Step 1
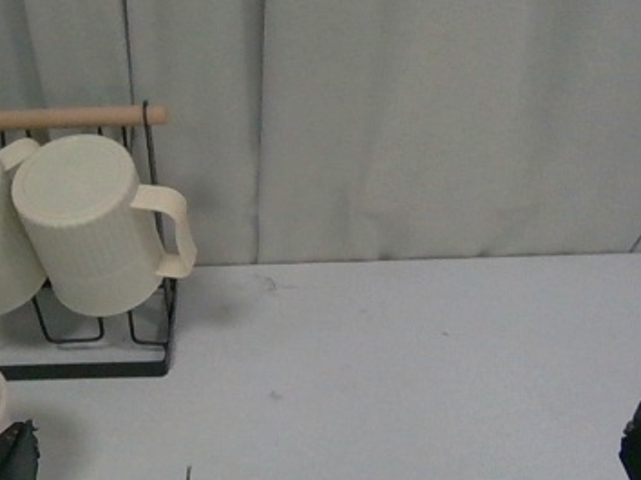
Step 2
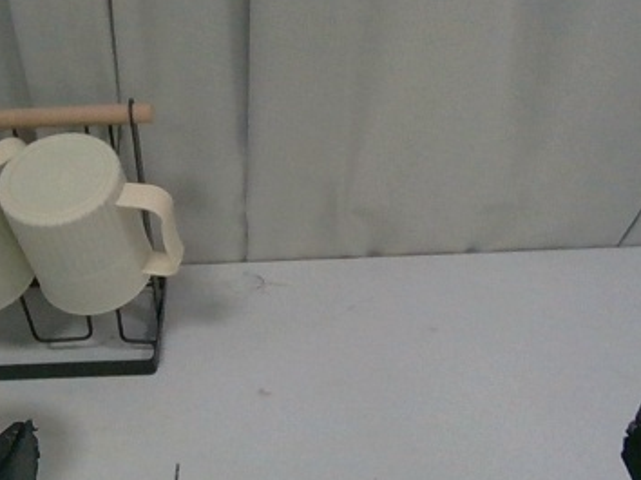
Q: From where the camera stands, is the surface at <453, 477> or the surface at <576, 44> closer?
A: The surface at <453, 477>.
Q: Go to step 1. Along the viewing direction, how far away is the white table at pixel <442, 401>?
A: 0.500m.
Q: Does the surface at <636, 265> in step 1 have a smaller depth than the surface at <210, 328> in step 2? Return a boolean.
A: False
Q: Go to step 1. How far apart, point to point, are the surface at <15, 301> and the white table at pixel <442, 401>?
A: 0.297m.
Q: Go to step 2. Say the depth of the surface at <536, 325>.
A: 0.580m.
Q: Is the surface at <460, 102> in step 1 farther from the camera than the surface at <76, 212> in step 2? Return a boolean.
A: True
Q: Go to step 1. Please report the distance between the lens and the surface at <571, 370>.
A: 0.536m.
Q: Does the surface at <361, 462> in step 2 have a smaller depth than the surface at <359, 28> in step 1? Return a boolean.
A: True
